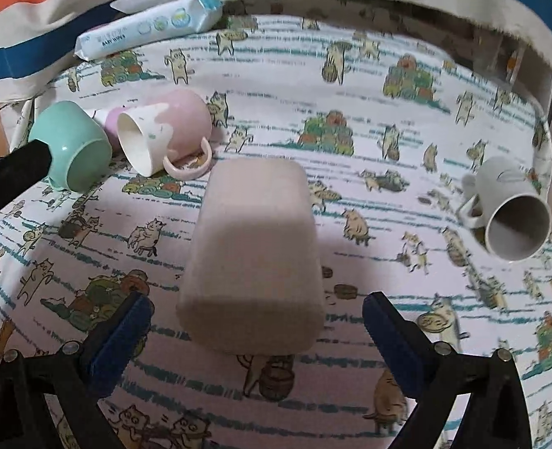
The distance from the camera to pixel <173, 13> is 21 cm.
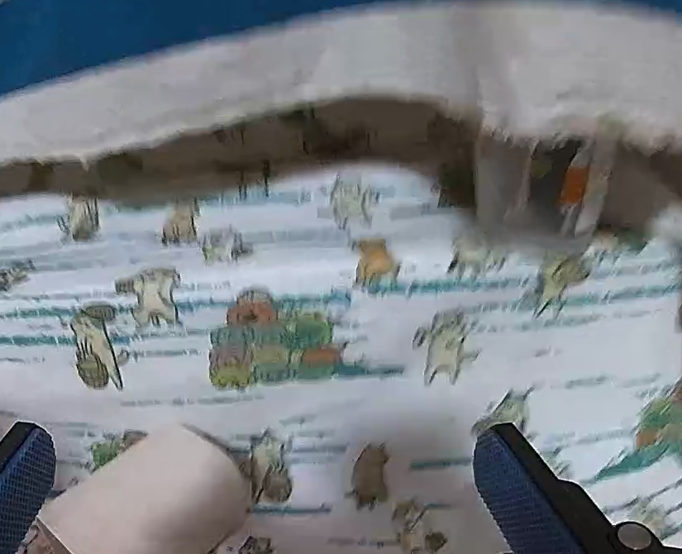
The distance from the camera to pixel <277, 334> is 27 cm.
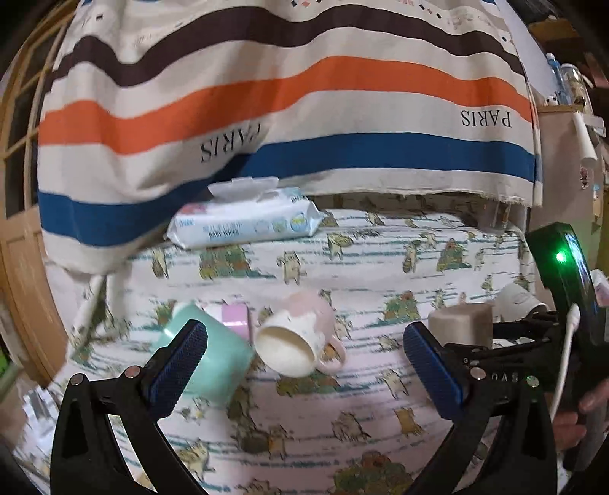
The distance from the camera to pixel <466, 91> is 30 cm.
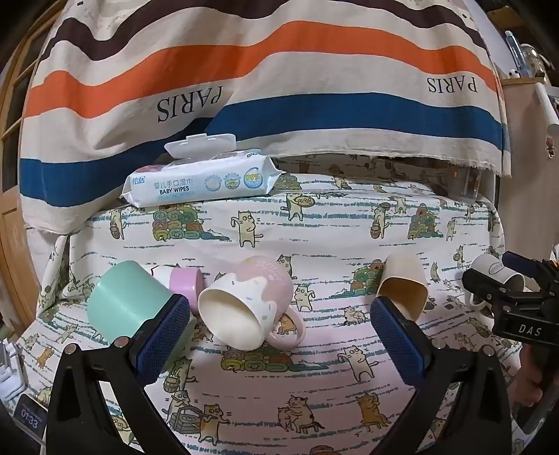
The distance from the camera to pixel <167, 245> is 28 cm.
